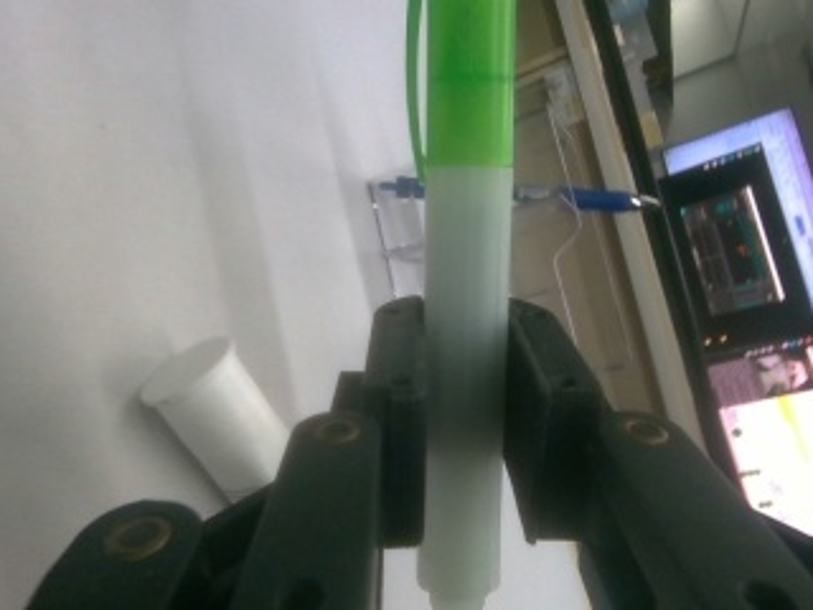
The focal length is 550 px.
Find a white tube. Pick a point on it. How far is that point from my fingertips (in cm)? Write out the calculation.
Where the fingertips would meet: pixel (454, 347), depth: about 11.2 cm
White tube: pixel (199, 390), depth: about 13.7 cm
Ahead = object depth - fingertip depth = 13.7 - 11.2 = 2.5 cm
Right of the fingertips: about -6.1 cm
Down from the fingertips: about 1.2 cm
Distance = sqrt(ahead^2 + right^2 + down^2) = sqrt(2.5^2 + (-6.1)^2 + 1.2^2) = 6.7 cm
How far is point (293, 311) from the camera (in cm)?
21.3
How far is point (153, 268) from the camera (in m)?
0.160
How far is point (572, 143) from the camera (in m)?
1.521
